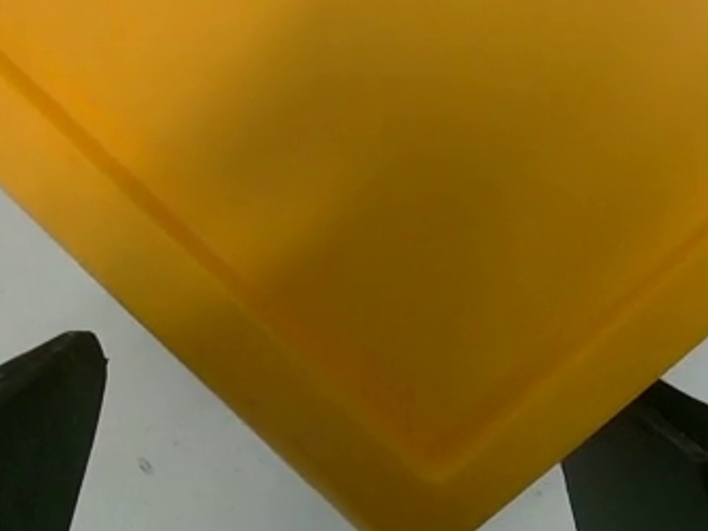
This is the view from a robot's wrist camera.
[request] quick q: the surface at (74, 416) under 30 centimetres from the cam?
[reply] Yes.
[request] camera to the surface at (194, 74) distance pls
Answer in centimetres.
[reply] Maybe 10.0 centimetres.
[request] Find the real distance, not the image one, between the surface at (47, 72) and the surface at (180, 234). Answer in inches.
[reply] Just about 1.0 inches.
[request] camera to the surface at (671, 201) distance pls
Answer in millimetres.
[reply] It's about 96 millimetres away.
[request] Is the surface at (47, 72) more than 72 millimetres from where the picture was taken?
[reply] Yes.
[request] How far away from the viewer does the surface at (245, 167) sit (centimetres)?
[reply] Its depth is about 10.1 centimetres.
